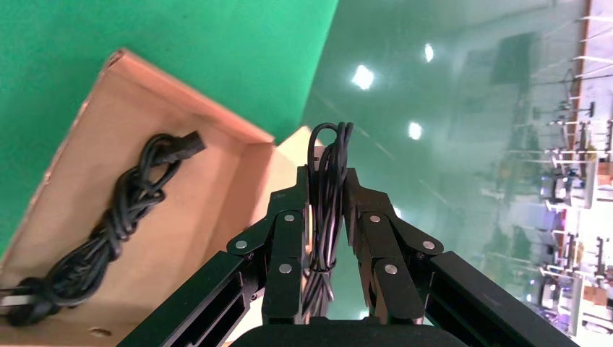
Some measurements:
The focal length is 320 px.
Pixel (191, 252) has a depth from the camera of 36.2 centimeters.
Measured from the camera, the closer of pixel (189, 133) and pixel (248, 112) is pixel (189, 133).
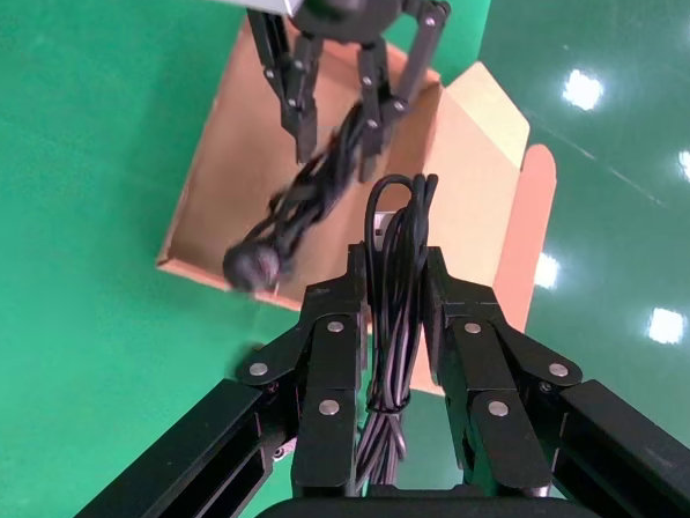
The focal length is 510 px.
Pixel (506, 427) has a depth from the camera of 8.0 centimeters.
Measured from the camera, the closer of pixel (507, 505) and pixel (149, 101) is pixel (507, 505).
